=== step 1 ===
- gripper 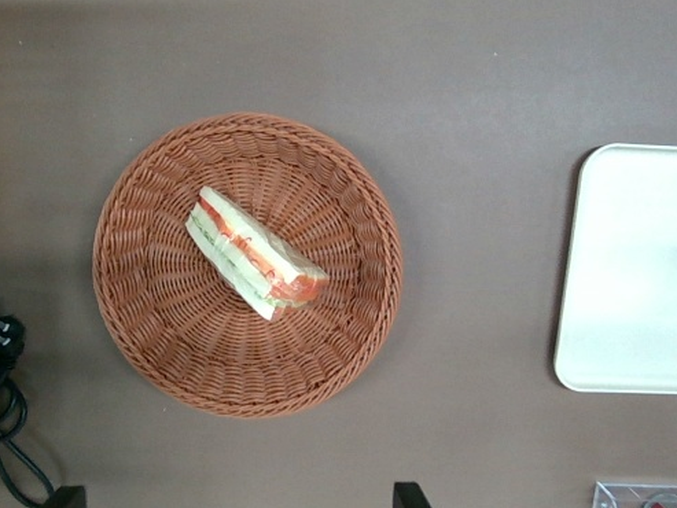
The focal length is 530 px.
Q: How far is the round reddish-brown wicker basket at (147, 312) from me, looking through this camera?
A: 54.0 cm
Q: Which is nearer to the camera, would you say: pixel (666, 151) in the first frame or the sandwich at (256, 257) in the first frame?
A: the sandwich at (256, 257) in the first frame
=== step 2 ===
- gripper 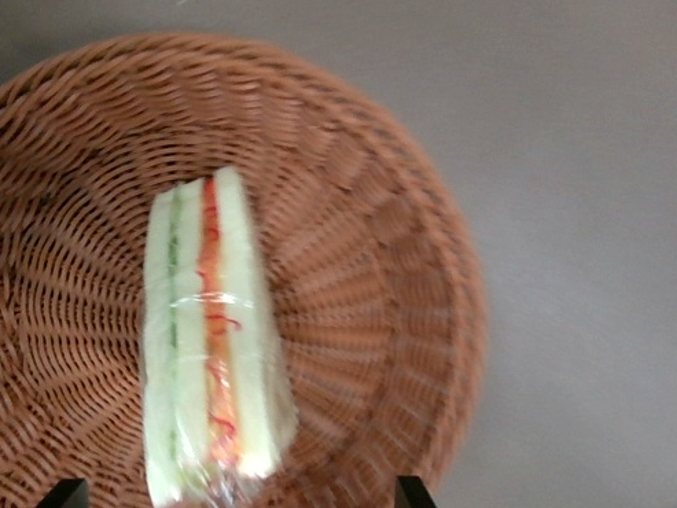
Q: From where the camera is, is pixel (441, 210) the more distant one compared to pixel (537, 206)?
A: no
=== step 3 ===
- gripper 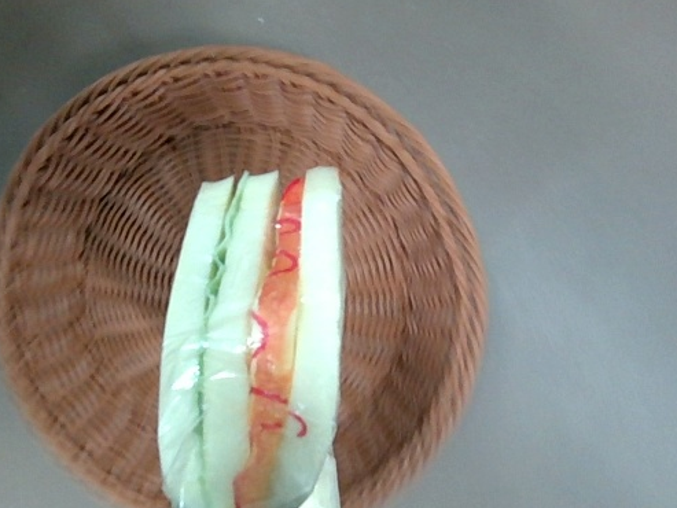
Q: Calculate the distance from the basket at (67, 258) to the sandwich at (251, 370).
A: 26.5 cm
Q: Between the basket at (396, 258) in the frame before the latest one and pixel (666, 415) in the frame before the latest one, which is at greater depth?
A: pixel (666, 415) in the frame before the latest one
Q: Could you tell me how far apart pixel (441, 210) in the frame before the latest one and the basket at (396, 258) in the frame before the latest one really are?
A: 4.4 cm
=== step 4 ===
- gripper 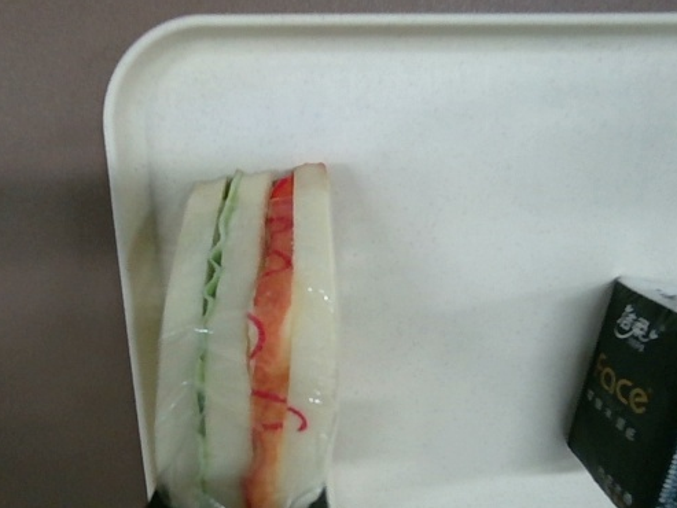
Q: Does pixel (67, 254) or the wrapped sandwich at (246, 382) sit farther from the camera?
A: pixel (67, 254)
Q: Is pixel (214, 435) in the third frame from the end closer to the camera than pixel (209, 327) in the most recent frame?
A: no
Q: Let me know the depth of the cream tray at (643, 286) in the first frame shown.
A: 58.6 cm
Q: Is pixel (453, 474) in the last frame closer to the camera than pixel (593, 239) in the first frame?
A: yes
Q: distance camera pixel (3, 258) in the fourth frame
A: 19.2 cm
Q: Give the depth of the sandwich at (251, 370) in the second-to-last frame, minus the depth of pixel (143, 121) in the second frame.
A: -15.0 cm
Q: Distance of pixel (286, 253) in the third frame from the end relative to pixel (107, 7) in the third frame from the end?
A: 16.4 cm
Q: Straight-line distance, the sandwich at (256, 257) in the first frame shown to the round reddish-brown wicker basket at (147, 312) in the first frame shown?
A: 16.2 cm
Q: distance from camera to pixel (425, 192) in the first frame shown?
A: 56.2 cm
